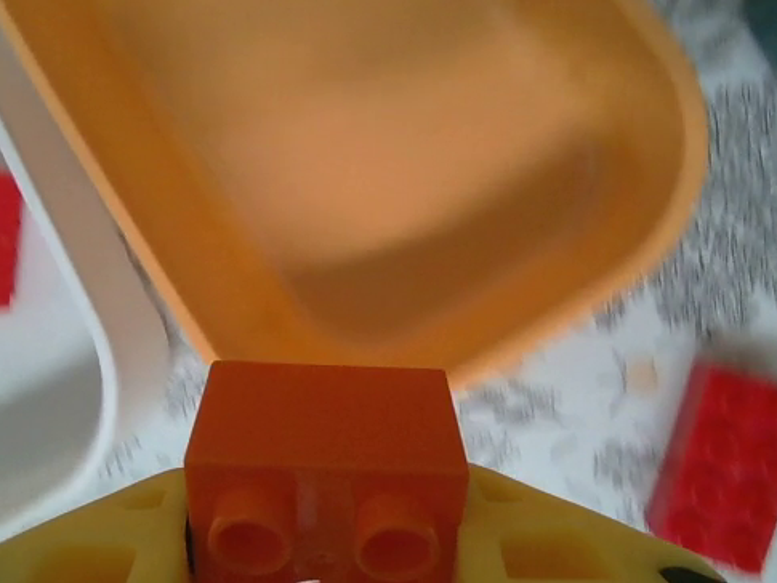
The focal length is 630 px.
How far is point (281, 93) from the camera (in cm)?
25.7
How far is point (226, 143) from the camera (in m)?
0.263
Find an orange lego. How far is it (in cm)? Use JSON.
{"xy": [313, 487], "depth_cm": 7.3}
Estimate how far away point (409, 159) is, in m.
0.244
